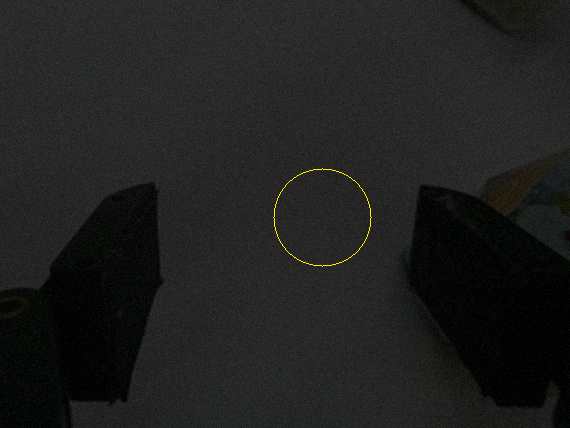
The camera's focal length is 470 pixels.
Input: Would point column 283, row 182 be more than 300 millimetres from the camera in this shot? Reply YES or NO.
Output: NO
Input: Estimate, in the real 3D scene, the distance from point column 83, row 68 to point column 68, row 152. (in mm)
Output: 43
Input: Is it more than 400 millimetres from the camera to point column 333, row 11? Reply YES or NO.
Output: NO
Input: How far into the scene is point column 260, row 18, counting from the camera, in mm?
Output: 244
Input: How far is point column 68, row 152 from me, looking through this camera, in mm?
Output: 168
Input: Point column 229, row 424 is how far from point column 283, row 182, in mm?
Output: 99
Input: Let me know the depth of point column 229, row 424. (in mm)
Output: 147
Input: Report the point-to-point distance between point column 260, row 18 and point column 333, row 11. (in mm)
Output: 50
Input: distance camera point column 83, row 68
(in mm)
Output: 188
